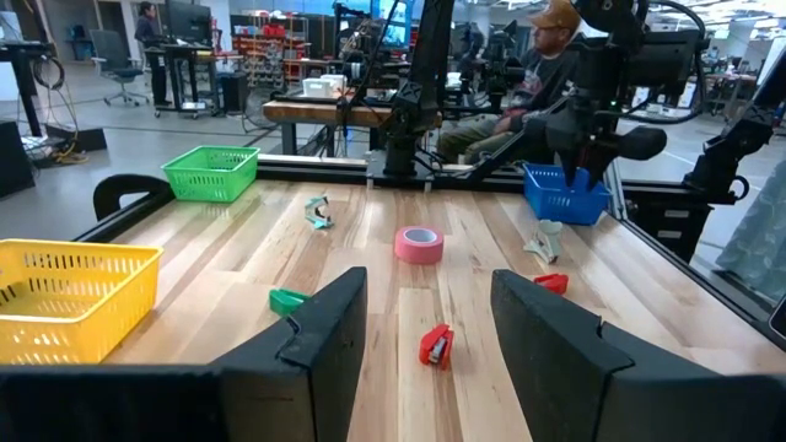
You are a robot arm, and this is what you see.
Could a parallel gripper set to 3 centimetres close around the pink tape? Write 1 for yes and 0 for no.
0
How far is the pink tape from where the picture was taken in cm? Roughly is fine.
51 centimetres
